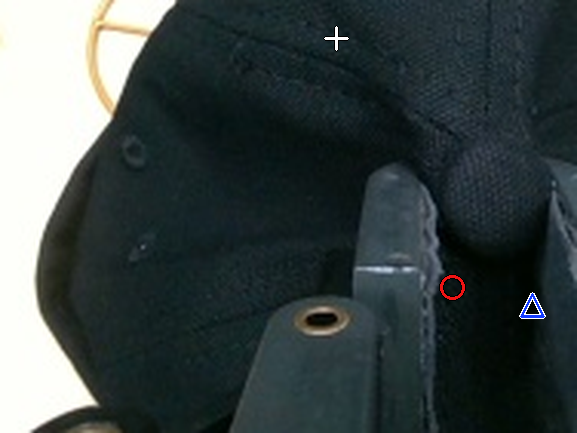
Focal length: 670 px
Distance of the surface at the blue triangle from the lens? 99 mm
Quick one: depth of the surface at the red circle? 99 mm
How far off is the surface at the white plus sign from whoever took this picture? 117 mm
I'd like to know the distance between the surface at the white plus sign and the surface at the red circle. 49 mm
